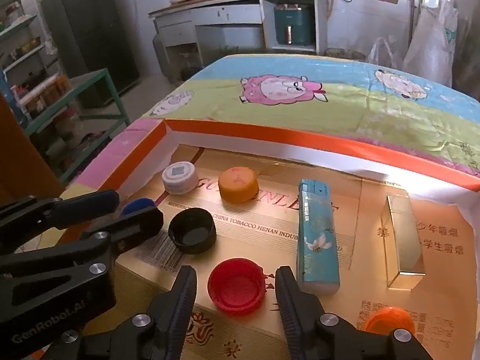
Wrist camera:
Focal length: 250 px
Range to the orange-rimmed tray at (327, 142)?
Estimated at 17.3 cm.
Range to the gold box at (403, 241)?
Estimated at 11.9 cm.
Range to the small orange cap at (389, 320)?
Estimated at 10.1 cm.
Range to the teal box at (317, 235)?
Estimated at 13.8 cm.
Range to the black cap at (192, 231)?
Estimated at 16.3 cm.
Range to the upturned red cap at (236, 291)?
Estimated at 13.2 cm.
